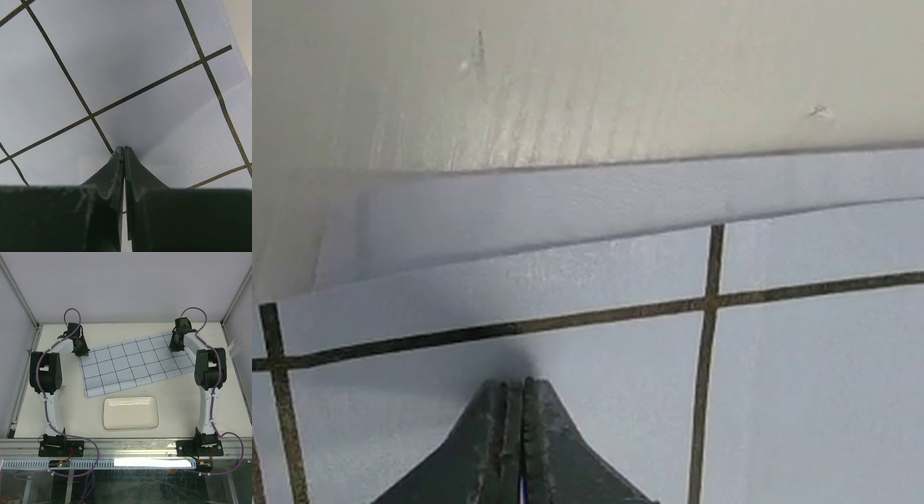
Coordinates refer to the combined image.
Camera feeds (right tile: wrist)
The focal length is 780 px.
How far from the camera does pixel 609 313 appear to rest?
15.6 cm

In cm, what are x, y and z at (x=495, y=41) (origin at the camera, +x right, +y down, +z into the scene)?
(-1.6, -3.5, 13.3)

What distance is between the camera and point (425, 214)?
13.6 cm

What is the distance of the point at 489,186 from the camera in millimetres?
139

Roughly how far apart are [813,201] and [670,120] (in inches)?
1.41

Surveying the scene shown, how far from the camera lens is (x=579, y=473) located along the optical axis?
0.095m

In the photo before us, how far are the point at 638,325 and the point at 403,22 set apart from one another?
7.3 centimetres

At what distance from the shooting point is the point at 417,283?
138 mm

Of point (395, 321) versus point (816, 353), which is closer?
point (395, 321)

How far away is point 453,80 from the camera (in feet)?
0.433

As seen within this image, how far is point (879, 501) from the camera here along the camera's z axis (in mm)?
194

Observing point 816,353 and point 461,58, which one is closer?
point 461,58

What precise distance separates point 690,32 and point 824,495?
4.45 inches

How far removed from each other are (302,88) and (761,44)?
8.2 cm

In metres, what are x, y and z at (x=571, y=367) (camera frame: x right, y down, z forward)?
(-0.004, 0.023, 0.157)

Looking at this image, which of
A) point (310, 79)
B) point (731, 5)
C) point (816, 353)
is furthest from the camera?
point (816, 353)

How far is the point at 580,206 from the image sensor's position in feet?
0.475
